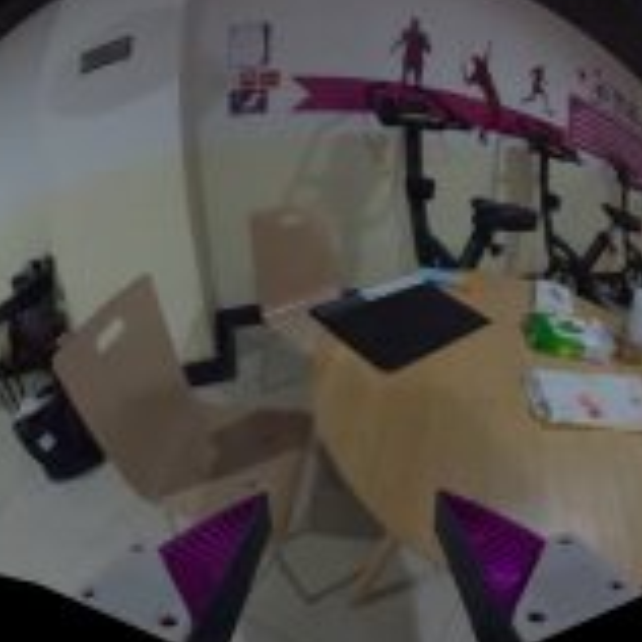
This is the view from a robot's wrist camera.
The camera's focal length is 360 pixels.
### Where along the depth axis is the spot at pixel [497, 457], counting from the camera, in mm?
418 millimeters

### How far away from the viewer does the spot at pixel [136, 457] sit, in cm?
74.1 centimeters

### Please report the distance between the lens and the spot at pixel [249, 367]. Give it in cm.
192.4 centimeters

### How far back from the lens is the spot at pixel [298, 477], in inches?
32.2 inches

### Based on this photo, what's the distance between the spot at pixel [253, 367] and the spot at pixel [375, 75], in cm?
185.6 centimeters

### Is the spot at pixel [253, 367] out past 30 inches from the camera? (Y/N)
Y

